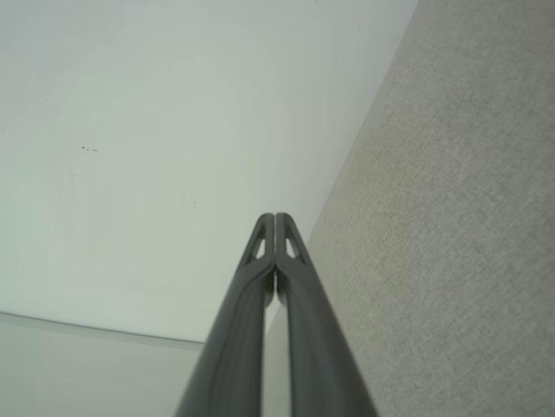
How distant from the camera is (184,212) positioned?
66.9 cm

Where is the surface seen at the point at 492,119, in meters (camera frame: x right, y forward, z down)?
(0.137, 0.178, -0.057)

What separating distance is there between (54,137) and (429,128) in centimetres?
67.5

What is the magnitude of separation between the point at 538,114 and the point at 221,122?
529 millimetres

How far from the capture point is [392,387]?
0.701ft

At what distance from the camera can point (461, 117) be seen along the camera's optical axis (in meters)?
0.203

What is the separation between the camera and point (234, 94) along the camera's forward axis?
0.564 m

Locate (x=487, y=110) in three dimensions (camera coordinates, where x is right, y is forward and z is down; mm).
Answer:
(138, 183, -64)

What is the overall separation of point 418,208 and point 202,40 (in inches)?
19.32

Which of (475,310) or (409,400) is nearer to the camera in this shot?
(475,310)

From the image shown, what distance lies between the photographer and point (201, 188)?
0.646 metres

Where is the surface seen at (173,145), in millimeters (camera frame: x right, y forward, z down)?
(-222, 594, -136)

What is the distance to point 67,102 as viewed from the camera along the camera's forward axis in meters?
0.526

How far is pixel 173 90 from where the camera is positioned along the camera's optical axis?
21.61 inches

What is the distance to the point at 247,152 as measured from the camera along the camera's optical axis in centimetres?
63.0

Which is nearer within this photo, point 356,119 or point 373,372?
point 373,372

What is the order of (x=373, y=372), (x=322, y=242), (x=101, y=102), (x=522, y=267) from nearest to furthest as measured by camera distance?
1. (x=522, y=267)
2. (x=373, y=372)
3. (x=322, y=242)
4. (x=101, y=102)

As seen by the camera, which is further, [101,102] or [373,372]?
[101,102]

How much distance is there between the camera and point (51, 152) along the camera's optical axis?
57.5 centimetres

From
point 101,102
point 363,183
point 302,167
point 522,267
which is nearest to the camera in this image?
point 522,267

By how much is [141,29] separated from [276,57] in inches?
9.85

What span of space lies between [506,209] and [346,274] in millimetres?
184

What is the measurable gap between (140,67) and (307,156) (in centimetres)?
38.0
